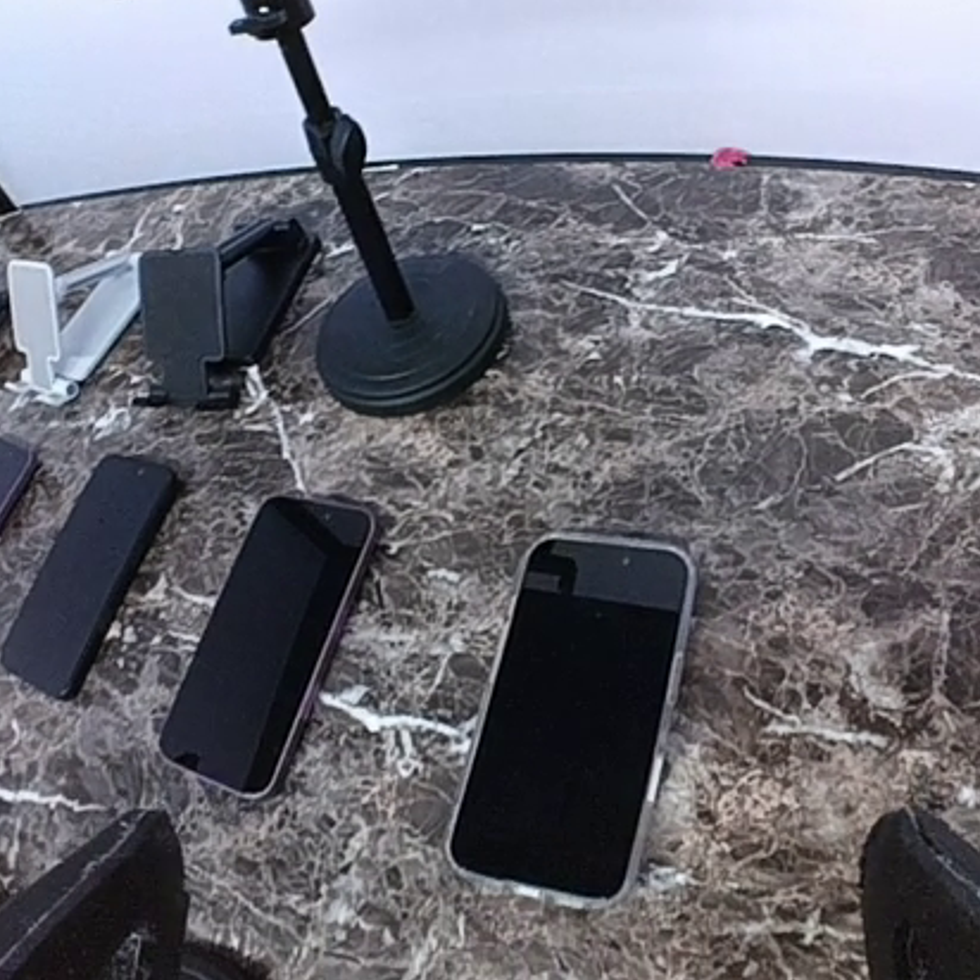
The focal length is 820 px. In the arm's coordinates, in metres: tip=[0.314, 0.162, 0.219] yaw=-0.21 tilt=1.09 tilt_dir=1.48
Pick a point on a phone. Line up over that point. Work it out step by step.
Phone: at (567, 762)
Where the gripper would land: (652, 931)
Error right in the image ≈ -0.028 m
Error up in the image ≈ 0.067 m
Image right, in the arm's axes = (cos(yaw), sin(yaw)) = (cos(-0.21), sin(-0.21)) = (0.978, -0.208)
Image up, in the arm's axes = (-sin(yaw), cos(yaw)) = (0.208, 0.978)
Move = error right · image right + error up · image up = -0.028 · (0.978, -0.208) + 0.067 · (0.208, 0.978) = (-0.013, 0.071) m
Target = tip + move = (0.314, 0.162) + (-0.013, 0.071) = (0.301, 0.233) m
Length of the move = √((-0.013)² + 0.071²) = 0.072 m
Already lined up (within 0.02 m)? 0.072 ≥ 0.02, so no
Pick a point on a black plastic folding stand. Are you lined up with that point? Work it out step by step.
Black plastic folding stand: at (212, 303)
Where the gripper would land: (652, 931)
Error right in the image ≈ -0.219 m
Error up in the image ≈ 0.317 m
Image right, in the arm's axes = (cos(yaw), sin(yaw)) = (cos(-0.21), sin(-0.21)) = (0.978, -0.208)
Image up, in the arm's axes = (-sin(yaw), cos(yaw)) = (0.208, 0.978)
Move = error right · image right + error up · image up = -0.219 · (0.978, -0.208) + 0.317 · (0.208, 0.978) = (-0.148, 0.356) m
Target = tip + move = (0.314, 0.162) + (-0.148, 0.356) = (0.166, 0.518) m
Length of the move = √((-0.148)² + 0.356²) = 0.386 m
Lined up (within 0.02 m)? 0.386 ≥ 0.02, so no
